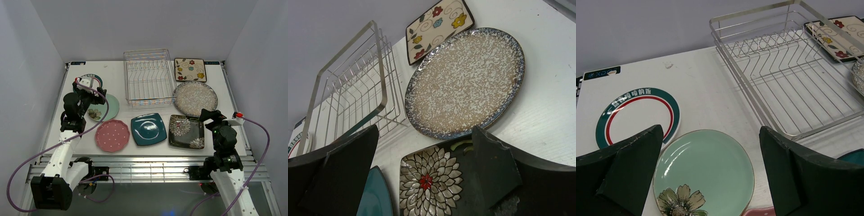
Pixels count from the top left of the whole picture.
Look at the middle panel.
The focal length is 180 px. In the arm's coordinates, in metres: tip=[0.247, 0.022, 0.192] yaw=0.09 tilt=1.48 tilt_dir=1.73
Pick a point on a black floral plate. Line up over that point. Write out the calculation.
Black floral plate: at (436, 180)
Going straight down, the gripper lands at: (492, 171)
Gap right in the picture ~ -0.100 m
Gap up in the picture ~ -0.003 m
Picture right, in the arm's axes = (cos(yaw), sin(yaw)) = (cos(0.09), sin(0.09)) = (0.996, 0.090)
Picture up, in the arm's axes = (-sin(yaw), cos(yaw)) = (-0.090, 0.996)
Move = gap right * picture right + gap up * picture up = -0.100 * (0.996, 0.090) + (-0.003) * (-0.090, 0.996) = (-0.099, -0.012) m
New position = tip + move = (0.247, 0.022) + (-0.099, -0.012) = (0.148, 0.010) m
Length of the move = sqrt((-0.099)**2 + (-0.012)**2) = 0.100 m
Lined up to begin with (within 0.02 m)? 0.100 >= 0.02, so no
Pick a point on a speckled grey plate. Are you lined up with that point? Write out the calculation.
Speckled grey plate: at (468, 81)
Going straight down, the gripper lands at: (492, 171)
Gap right in the picture ~ -0.016 m
Gap up in the picture ~ 0.187 m
Picture right, in the arm's axes = (cos(yaw), sin(yaw)) = (cos(0.09), sin(0.09)) = (0.996, 0.090)
Picture up, in the arm's axes = (-sin(yaw), cos(yaw)) = (-0.090, 0.996)
Move = gap right * picture right + gap up * picture up = -0.016 * (0.996, 0.090) + 0.187 * (-0.090, 0.996) = (-0.033, 0.185) m
New position = tip + move = (0.247, 0.022) + (-0.033, 0.185) = (0.214, 0.207) m
Length of the move = sqrt((-0.033)**2 + 0.185**2) = 0.188 m
Lined up (within 0.02 m)? 0.188 >= 0.02, so no
